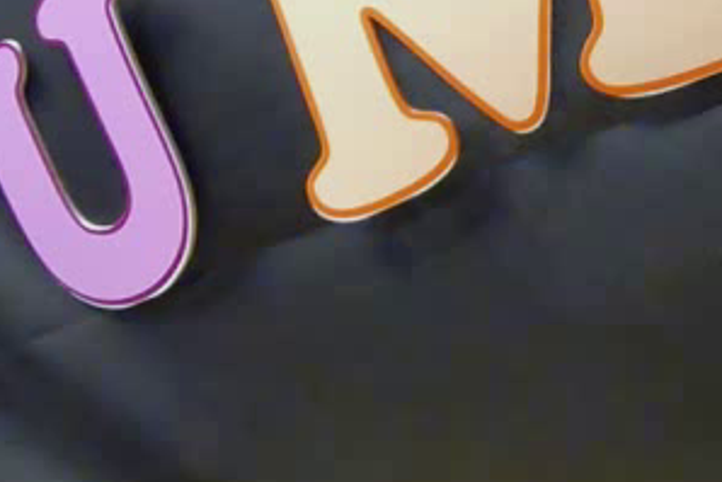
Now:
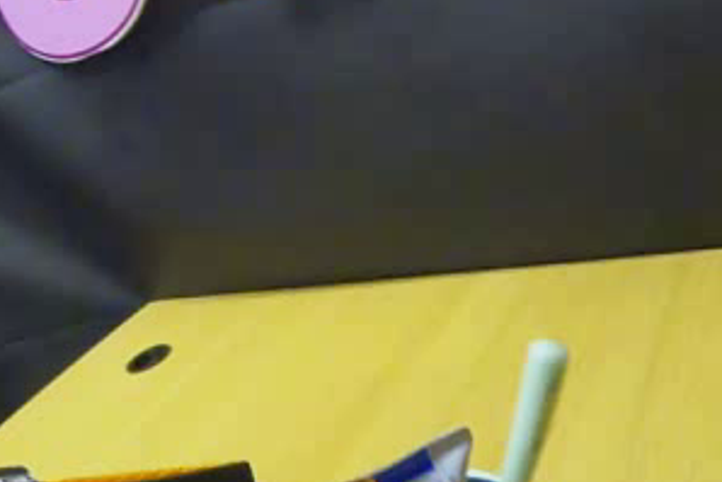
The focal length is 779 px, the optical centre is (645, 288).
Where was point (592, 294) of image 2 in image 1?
out of view
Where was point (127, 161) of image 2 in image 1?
[206, 420]
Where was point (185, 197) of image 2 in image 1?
[280, 456]
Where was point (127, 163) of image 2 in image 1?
[204, 419]
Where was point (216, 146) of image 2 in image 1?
[309, 399]
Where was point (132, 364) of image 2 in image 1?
out of view
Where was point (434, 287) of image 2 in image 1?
out of view
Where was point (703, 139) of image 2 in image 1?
out of view
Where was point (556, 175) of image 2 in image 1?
out of view
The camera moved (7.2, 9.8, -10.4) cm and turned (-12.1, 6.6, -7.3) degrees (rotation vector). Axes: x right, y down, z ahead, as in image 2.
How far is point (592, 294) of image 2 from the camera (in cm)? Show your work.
Same point in image 1: out of view, so can't triangulate
Depth by eye ≈ 63.2 cm
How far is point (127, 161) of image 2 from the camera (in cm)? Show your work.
Same point in image 1: (206, 420)
Lens distortion: too large to triangulate
Depth by eye ≈ 65.2 cm
